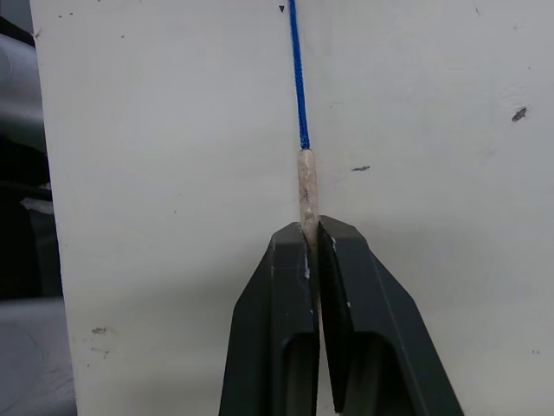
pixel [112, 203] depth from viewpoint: 11 cm
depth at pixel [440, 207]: 10 cm
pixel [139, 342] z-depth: 10 cm
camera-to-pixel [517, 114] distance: 11 cm
